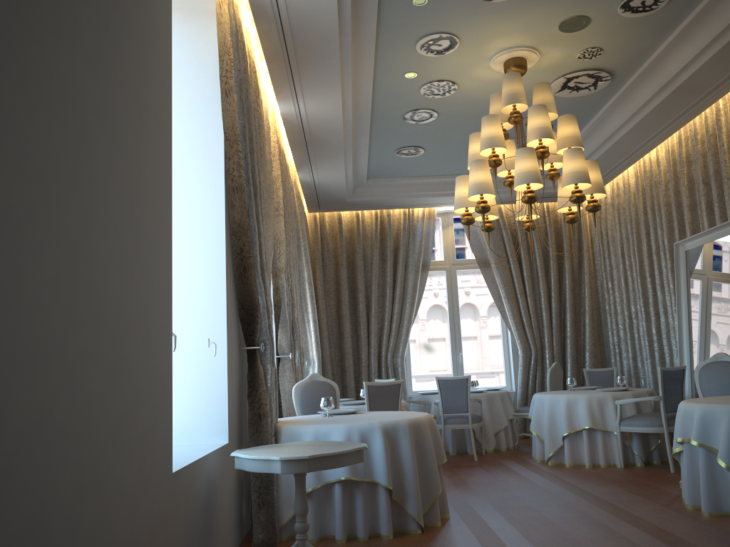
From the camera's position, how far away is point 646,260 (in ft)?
30.3

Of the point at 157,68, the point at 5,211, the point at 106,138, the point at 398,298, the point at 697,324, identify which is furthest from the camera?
the point at 398,298

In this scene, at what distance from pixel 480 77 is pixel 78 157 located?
5.55 metres

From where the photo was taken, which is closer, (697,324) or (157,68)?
(157,68)

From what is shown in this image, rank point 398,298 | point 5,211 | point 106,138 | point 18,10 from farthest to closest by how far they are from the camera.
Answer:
point 398,298 > point 106,138 > point 18,10 > point 5,211

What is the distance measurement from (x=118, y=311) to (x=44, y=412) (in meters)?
0.66

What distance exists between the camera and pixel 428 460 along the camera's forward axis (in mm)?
4958

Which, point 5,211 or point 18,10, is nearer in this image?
point 5,211

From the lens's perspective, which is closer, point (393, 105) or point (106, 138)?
point (106, 138)

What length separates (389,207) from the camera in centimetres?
1109

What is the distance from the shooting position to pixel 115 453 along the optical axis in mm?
2336

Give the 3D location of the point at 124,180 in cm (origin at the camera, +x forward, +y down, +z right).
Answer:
(256, -38, -97)

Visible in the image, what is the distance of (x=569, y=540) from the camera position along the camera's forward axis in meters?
4.31

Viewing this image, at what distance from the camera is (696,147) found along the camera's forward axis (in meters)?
7.80

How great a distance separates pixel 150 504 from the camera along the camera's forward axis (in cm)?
269

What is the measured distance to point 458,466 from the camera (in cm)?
788

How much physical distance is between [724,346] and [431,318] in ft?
36.5

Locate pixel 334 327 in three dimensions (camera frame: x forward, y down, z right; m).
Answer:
(11.10, 0.94, -0.53)

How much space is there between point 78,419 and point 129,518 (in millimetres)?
626

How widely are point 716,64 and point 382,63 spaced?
3.32 m

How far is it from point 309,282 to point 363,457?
18.9 feet

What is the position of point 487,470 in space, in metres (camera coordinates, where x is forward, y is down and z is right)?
(7.44, 2.32, 1.44)

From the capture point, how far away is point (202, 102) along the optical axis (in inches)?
188
